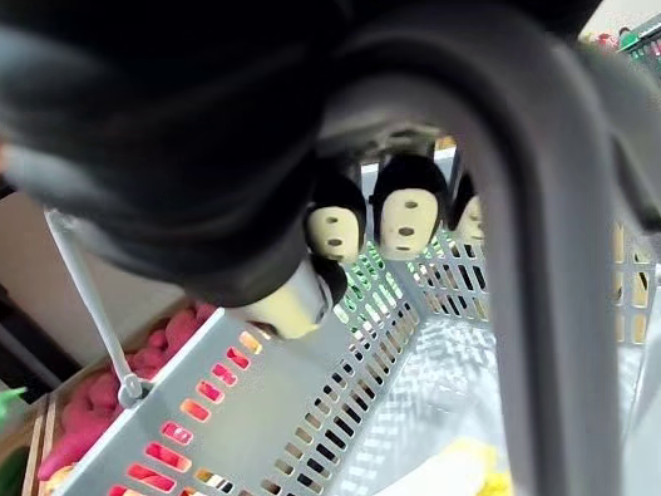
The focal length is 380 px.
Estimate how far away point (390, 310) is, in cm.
38.7
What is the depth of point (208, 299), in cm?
8.2
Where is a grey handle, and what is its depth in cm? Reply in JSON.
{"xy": [474, 70], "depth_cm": 4.7}
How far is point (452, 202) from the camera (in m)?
0.100
